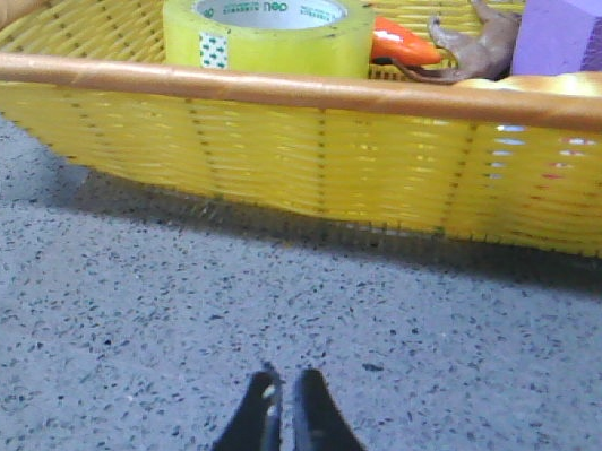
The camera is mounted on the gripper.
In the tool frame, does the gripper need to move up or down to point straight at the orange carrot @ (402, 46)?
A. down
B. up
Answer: B. up
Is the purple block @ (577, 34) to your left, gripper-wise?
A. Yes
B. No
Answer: B. No
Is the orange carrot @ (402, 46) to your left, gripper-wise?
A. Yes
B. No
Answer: B. No
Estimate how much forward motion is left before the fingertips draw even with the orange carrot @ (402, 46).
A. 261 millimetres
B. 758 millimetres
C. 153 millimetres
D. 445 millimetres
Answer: A. 261 millimetres
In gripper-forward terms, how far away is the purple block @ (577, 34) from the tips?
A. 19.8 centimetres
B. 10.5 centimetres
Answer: A. 19.8 centimetres
